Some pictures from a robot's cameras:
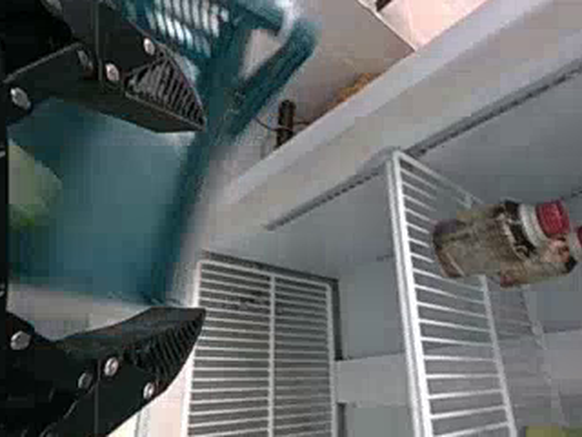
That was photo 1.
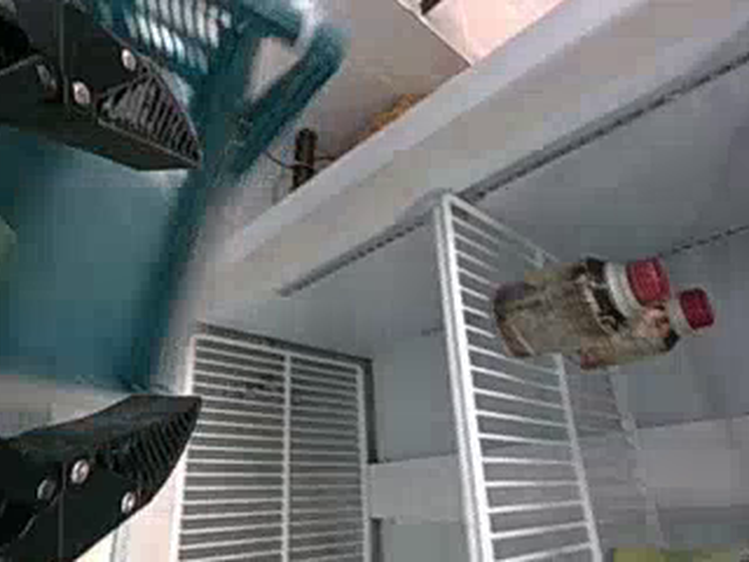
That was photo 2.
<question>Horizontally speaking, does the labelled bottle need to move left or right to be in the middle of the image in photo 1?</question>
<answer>left</answer>
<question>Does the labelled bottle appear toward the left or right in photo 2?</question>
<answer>right</answer>
